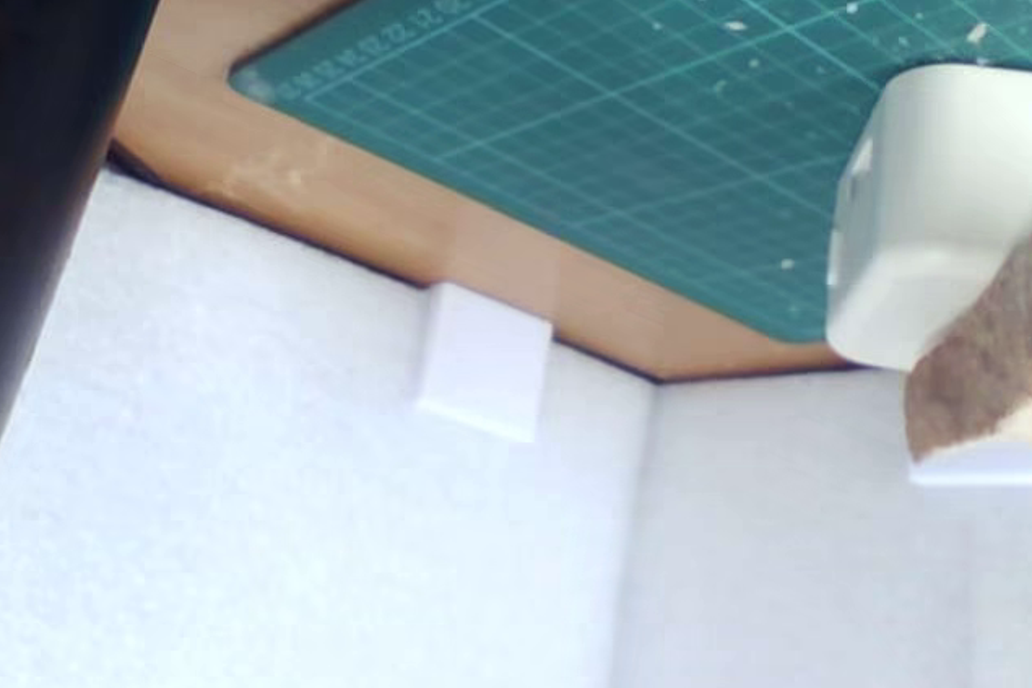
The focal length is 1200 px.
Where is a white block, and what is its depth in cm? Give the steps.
Pixel: (485, 337)
Edge pixels: (472, 425), (492, 300)
Size in pixels = √((492 - 472)² + (425 - 300)²) = 127 px
Physical size ≈ 6.6 cm
Depth = focal length · physical size / size in pixels = 1200 · 6.6 / 127 = 62.4 cm
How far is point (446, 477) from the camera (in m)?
0.619
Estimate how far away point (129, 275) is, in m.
0.535
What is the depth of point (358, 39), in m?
0.396
